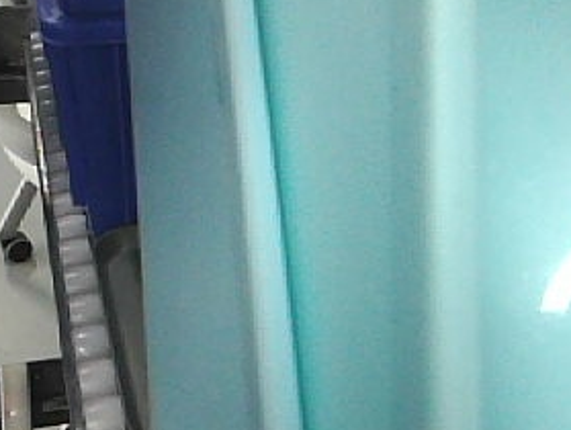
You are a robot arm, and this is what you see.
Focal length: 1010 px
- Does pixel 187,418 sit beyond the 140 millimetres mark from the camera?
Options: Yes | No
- Yes
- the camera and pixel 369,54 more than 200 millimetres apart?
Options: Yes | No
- No
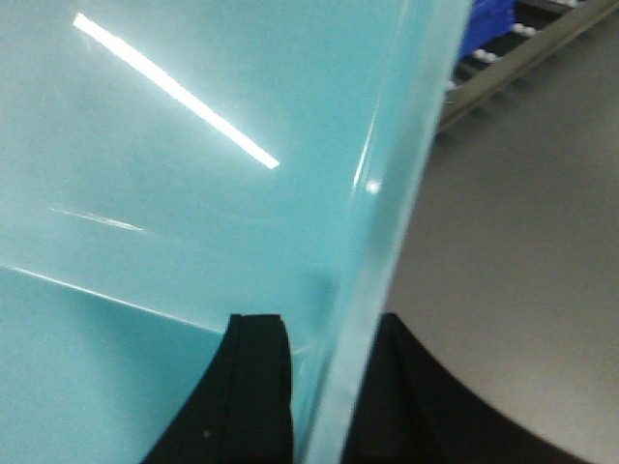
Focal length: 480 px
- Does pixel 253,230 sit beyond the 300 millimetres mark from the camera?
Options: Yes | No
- No
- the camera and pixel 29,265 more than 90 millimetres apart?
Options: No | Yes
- Yes
